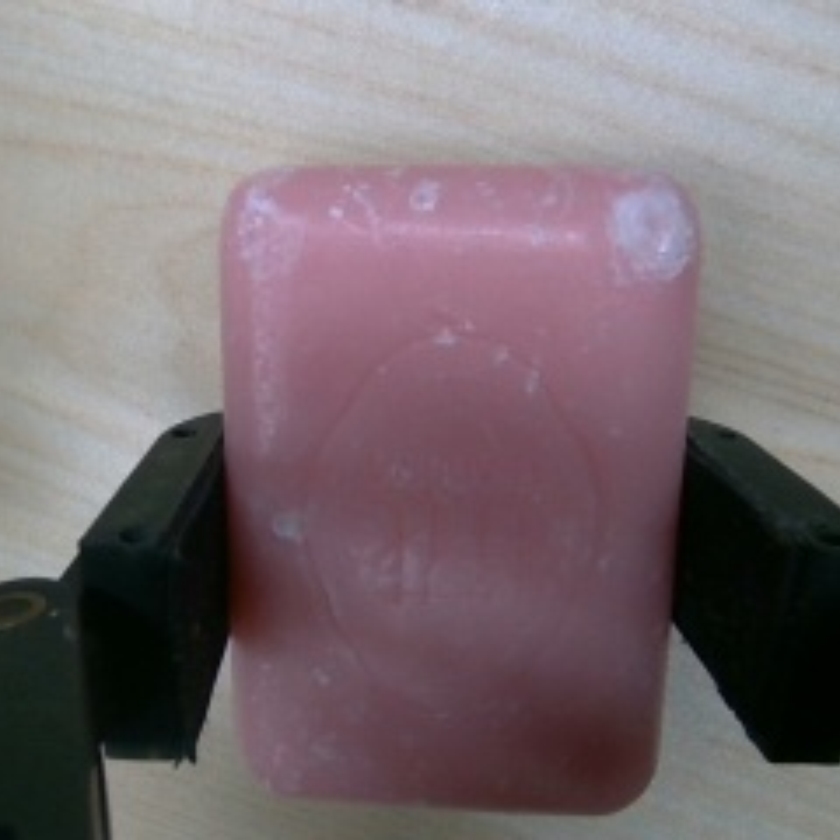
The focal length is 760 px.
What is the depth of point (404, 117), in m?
0.107
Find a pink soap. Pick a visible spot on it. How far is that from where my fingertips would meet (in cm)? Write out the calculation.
Where the fingertips would meet: pixel (437, 463), depth ≈ 11.2 cm
Pink soap: pixel (460, 488), depth ≈ 7.8 cm
Ahead = object depth − fingertip depth = 7.8 − 11.2 = -3.4 cm
Right of the fingertips ≈ 0.0 cm
Down from the fingertips ≈ 0.1 cm
Distance = √(ahead² + right² + down²) = √((-3.4)² + 0.0² + 0.1²) = 3.4 cm
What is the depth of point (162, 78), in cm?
10.8
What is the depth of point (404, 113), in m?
0.107
